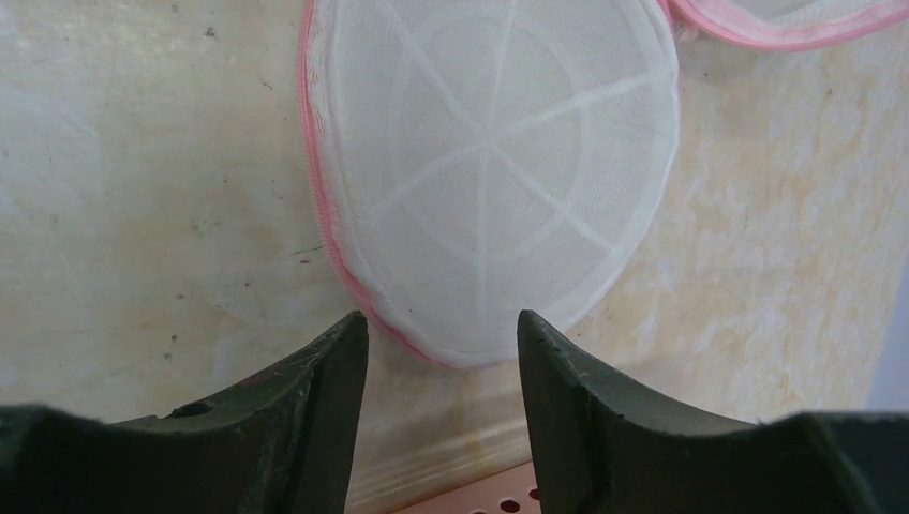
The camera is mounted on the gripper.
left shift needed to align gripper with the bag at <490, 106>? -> no
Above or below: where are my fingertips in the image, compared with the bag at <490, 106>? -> In the image, the fingertips are below the bag at <490, 106>.
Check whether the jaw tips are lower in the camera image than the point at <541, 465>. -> No.
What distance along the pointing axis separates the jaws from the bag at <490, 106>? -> 7.1 cm from the fingertips.
